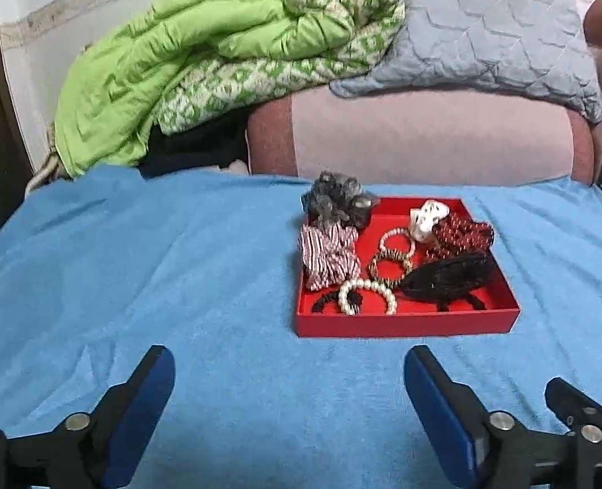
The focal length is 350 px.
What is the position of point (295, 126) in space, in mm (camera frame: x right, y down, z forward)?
(-10, -224, 631)

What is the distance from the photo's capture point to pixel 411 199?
496 millimetres

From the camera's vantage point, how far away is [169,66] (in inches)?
24.73

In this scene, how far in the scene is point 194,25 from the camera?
1.860 feet

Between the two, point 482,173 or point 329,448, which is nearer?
point 329,448

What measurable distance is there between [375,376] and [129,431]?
265 mm

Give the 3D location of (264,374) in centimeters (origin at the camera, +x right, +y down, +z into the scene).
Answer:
(-3.4, 12.0, 30.3)

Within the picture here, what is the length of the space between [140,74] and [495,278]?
731 mm

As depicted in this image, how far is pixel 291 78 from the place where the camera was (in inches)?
23.70

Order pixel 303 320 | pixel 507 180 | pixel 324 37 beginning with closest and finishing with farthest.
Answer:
1. pixel 303 320
2. pixel 324 37
3. pixel 507 180

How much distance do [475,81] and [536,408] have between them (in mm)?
601

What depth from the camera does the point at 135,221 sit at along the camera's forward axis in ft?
1.756

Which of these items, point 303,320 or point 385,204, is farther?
point 385,204

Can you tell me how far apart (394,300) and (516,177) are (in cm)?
48.3

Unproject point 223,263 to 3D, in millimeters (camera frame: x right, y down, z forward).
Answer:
(-101, 24, 444)

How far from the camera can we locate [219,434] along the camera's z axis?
25.1cm

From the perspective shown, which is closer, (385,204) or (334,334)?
(334,334)

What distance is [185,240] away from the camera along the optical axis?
491 millimetres

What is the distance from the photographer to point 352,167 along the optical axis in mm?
649

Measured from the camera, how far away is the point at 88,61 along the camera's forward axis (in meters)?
0.632

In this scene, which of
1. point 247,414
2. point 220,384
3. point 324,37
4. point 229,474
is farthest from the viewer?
point 324,37

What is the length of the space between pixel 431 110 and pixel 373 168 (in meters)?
0.165

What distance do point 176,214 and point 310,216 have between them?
24.3 cm
